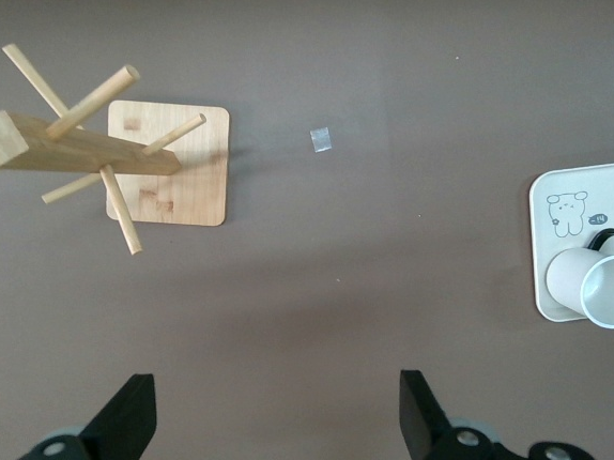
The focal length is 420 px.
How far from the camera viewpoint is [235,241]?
57.8 centimetres

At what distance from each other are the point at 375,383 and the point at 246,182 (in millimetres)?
346

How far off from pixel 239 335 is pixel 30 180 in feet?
1.17

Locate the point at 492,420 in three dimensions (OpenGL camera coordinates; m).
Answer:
(0.279, -0.287, -0.622)

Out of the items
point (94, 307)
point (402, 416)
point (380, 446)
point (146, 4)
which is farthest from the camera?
point (380, 446)

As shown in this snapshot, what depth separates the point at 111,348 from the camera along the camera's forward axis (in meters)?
0.59

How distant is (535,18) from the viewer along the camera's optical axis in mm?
555

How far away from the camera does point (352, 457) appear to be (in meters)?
0.62

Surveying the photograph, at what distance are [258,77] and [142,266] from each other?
0.30 metres

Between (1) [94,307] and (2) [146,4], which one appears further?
(1) [94,307]

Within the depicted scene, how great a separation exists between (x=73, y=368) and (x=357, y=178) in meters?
0.49

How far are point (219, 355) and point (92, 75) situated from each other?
1.385 ft

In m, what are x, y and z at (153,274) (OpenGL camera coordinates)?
(-0.215, -0.062, -0.580)

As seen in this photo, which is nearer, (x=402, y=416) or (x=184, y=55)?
(x=402, y=416)

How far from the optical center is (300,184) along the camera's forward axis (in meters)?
0.57

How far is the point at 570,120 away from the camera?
1.881ft

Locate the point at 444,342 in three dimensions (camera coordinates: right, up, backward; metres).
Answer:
(0.200, -0.164, -0.605)

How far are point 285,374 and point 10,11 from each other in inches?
24.19

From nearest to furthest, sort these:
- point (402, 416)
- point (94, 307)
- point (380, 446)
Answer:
point (402, 416), point (94, 307), point (380, 446)

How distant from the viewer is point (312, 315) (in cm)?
59.3

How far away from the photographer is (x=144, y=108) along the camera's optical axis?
0.55 metres

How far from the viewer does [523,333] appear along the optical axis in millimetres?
608

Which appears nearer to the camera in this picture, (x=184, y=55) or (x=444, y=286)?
(x=184, y=55)
